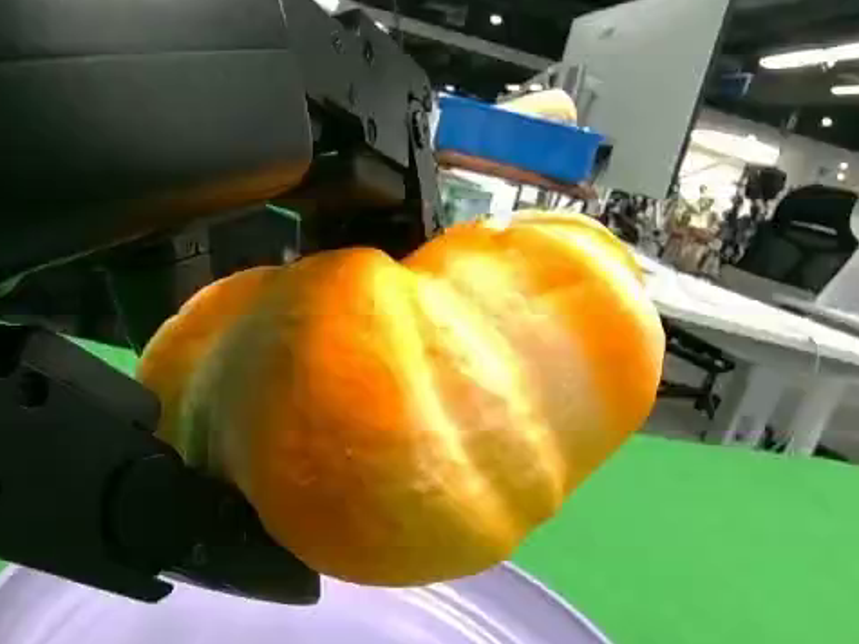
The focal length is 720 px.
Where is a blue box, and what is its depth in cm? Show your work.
Pixel: (480, 129)
Edge pixels: (509, 166), (522, 115)
Apparent size = √((522 - 509)² + (166 - 115)²) = 53 px
True size ≈ 7.2 cm
Depth = focal length · true size / apparent size = 720 · 7.2 / 53 = 97.8 cm
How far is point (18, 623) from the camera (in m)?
0.194
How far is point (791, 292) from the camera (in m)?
3.106
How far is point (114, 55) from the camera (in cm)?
6.6
